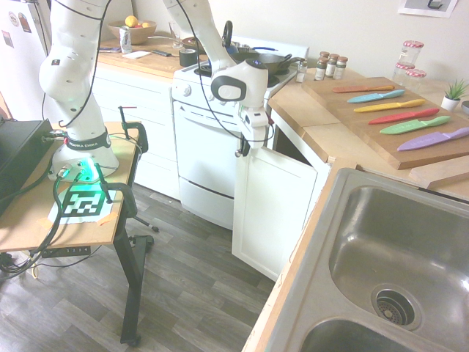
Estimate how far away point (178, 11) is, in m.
0.728
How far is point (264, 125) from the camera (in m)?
0.942
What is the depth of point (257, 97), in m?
0.912
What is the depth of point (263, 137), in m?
0.952
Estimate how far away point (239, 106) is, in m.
0.952
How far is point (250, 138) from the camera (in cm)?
97.1
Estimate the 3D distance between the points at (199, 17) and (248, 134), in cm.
38.6
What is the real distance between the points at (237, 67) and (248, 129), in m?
0.206
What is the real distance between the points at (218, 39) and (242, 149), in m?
0.387
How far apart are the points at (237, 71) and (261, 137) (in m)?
0.219
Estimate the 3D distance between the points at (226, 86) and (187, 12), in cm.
22.1
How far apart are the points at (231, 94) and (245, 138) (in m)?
0.200
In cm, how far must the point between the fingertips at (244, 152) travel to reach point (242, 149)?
2.0
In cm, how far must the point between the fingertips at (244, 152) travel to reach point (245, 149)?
3.0
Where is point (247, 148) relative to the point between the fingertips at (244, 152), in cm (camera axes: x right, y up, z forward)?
1.0, 1.4, -2.8
